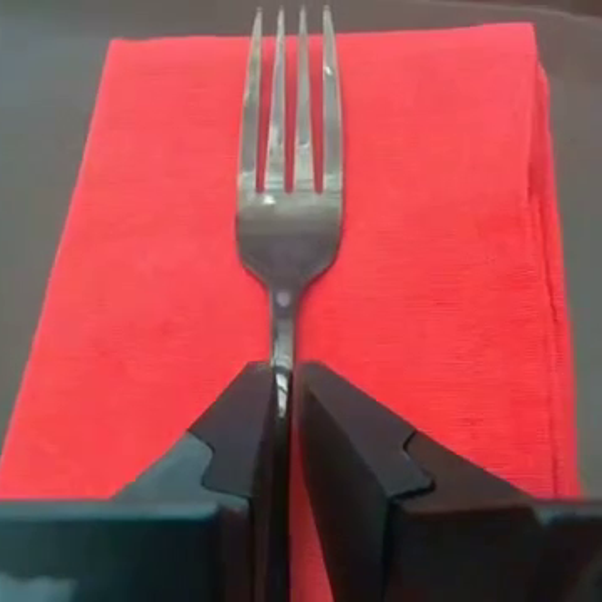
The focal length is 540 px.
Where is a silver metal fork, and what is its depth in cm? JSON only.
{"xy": [288, 219], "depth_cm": 12.1}
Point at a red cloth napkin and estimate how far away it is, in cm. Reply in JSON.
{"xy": [433, 308], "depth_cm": 11.0}
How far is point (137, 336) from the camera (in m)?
0.12
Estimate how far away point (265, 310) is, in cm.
11.8
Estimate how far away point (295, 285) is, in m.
0.12
